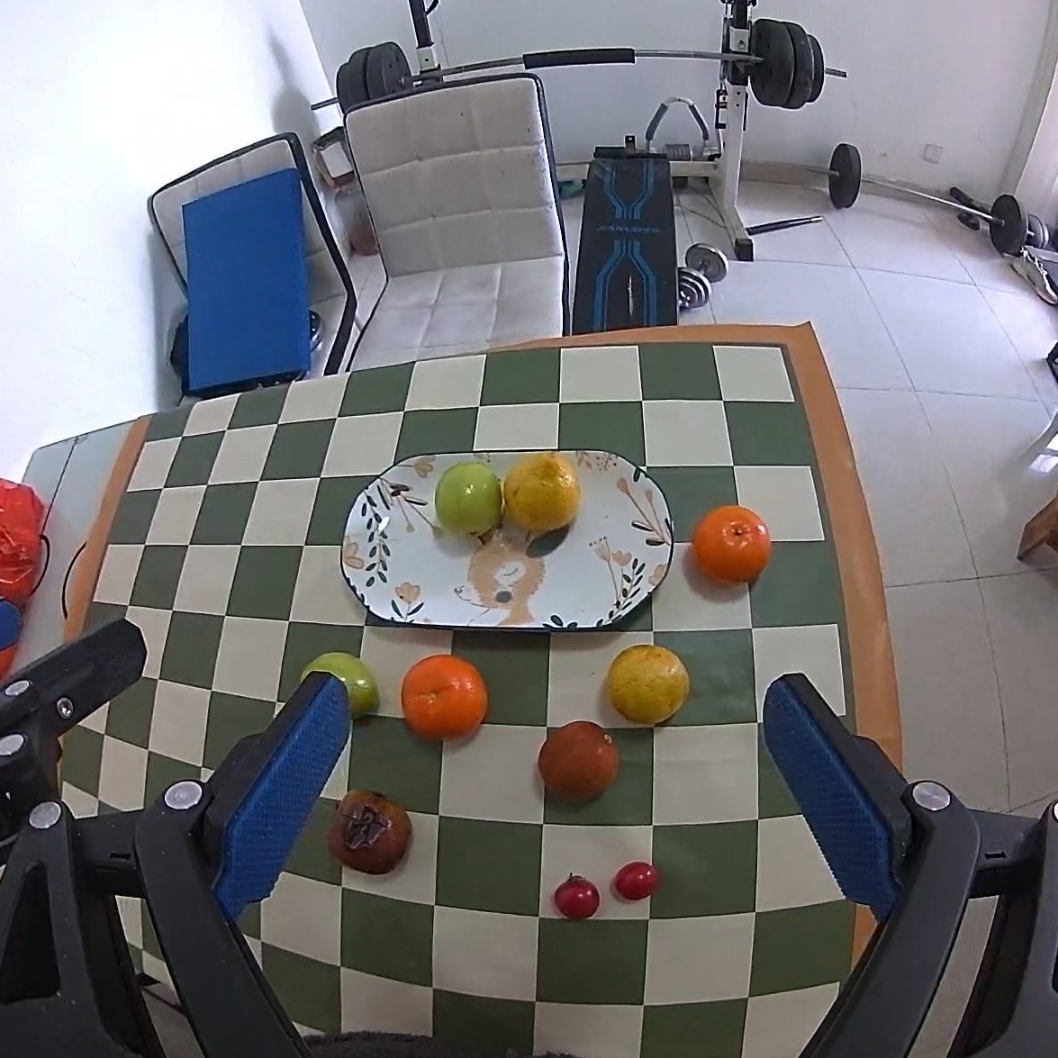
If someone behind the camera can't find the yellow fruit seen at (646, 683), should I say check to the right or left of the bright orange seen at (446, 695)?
right

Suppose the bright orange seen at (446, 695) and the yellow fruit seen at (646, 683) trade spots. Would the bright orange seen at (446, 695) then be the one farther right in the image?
yes

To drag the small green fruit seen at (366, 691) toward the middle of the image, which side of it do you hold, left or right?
right

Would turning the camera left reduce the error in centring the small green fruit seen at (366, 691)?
yes

